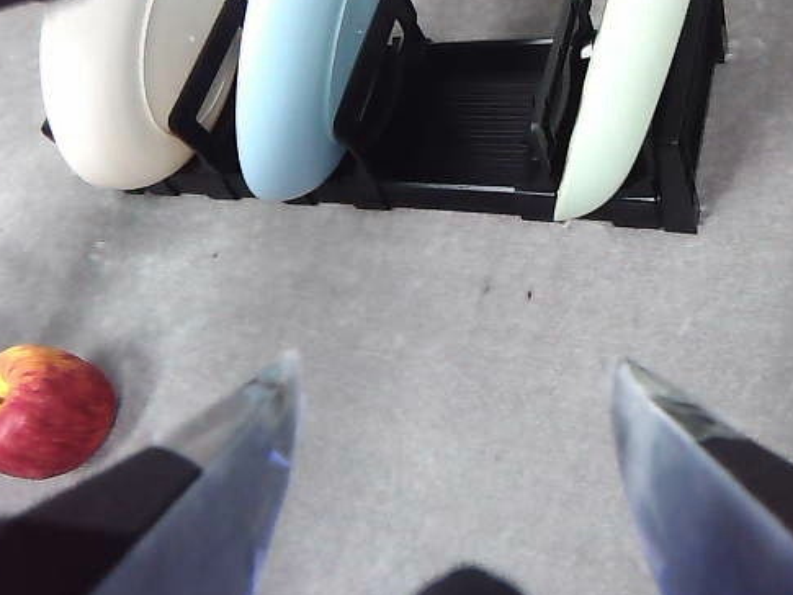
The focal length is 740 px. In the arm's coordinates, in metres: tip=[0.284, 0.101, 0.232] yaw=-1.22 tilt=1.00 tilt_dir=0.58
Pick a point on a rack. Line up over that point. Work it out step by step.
Rack: at (461, 108)
Going straight down, the gripper lands at: (624, 580)
Gap right in the picture ≈ -0.064 m
Gap up in the picture ≈ 0.266 m
Picture right, in the arm's axes = (cos(yaw), sin(yaw)) = (cos(-1.22), sin(-1.22)) = (0.344, -0.939)
Picture up, in the arm's axes = (-sin(yaw), cos(yaw)) = (0.939, 0.344)
Move = gap right × picture right + gap up × picture up = -0.064 × (0.344, -0.939) + 0.266 × (0.939, 0.344) = (0.228, 0.152) m
New position = tip + move = (0.284, 0.101) + (0.228, 0.152) = (0.512, 0.253) m
Distance to move = √(0.228² + 0.152²) = 0.274 m
Lined up before moving (within 0.02 m)? 0.274 ≥ 0.02, so no
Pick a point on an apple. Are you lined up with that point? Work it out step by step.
Apple: at (33, 411)
Going straight down, the gripper lands at: (624, 580)
Gap right in the picture ≈ -0.295 m
Gap up in the picture ≈ 0.089 m
Picture right, in the arm's axes = (cos(yaw), sin(yaw)) = (cos(-1.22), sin(-1.22)) = (0.344, -0.939)
Picture up, in the arm's axes = (-sin(yaw), cos(yaw)) = (0.939, 0.344)
Move = gap right × picture right + gap up × picture up = -0.295 × (0.344, -0.939) + 0.089 × (0.939, 0.344) = (-0.018, 0.308) m
New position = tip + move = (0.284, 0.101) + (-0.018, 0.308) = (0.266, 0.409) m
Distance to move = √((-0.018)² + 0.308²) = 0.309 m
Lined up (within 0.02 m)? 0.309 ≥ 0.02, so no
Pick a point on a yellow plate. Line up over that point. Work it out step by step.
Yellow plate: at (126, 43)
Going straight down, the gripper lands at: (624, 580)
Gap right in the picture ≈ -0.208 m
Gap up in the picture ≈ 0.244 m
Picture right, in the arm's axes = (cos(yaw), sin(yaw)) = (cos(-1.22), sin(-1.22)) = (0.344, -0.939)
Picture up, in the arm's axes = (-sin(yaw), cos(yaw)) = (0.939, 0.344)
Move = gap right × picture right + gap up × picture up = -0.208 × (0.344, -0.939) + 0.244 × (0.939, 0.344) = (0.158, 0.279) m
New position = tip + move = (0.284, 0.101) + (0.158, 0.279) = (0.442, 0.380) m
Distance to move = √(0.158² + 0.279²) = 0.321 m
Lined up before moving (within 0.02 m)? 0.321 ≥ 0.02, so no
